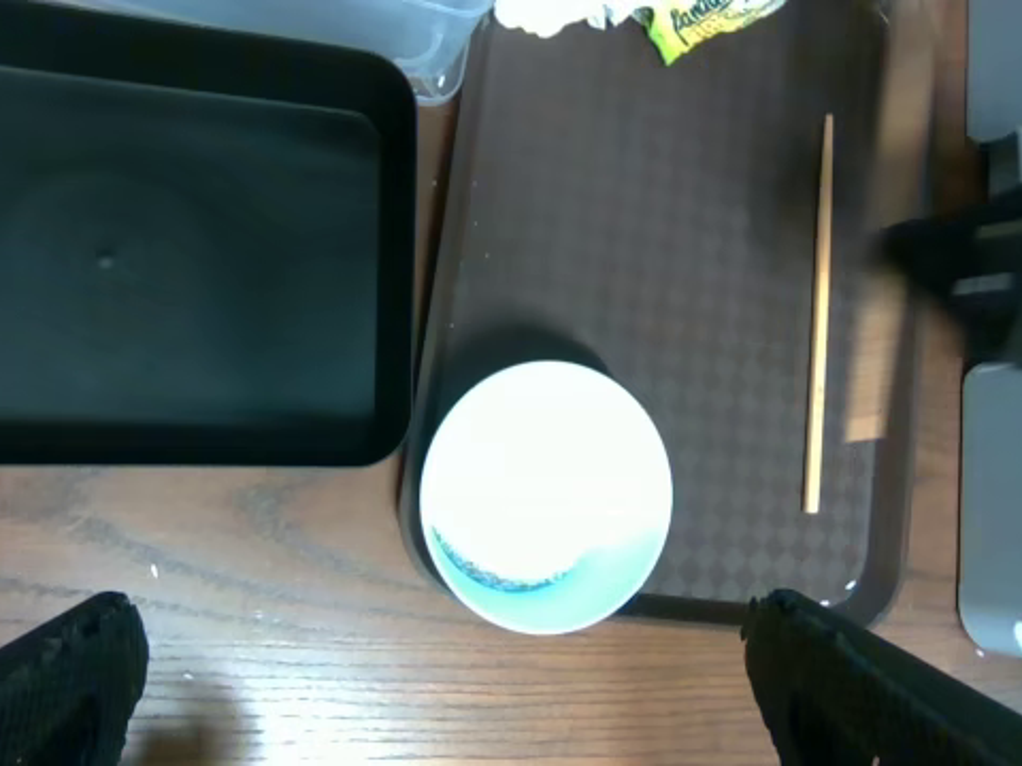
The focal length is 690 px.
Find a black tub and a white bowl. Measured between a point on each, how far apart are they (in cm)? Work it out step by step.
Black tub: at (84, 198), depth ≈ 30.8 cm
White bowl: at (548, 477), depth ≈ 34.3 cm
Gap in the image plane ≈ 24.9 cm
Depth gap = 34.3 - 30.8 = 3.5 cm
Distance = √(gap in the image plane² + depth gap²) = √(24.9² + 3.5²) = 25.1 cm
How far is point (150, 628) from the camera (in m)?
0.302
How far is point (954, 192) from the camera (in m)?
0.443
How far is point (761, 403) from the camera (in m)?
0.391
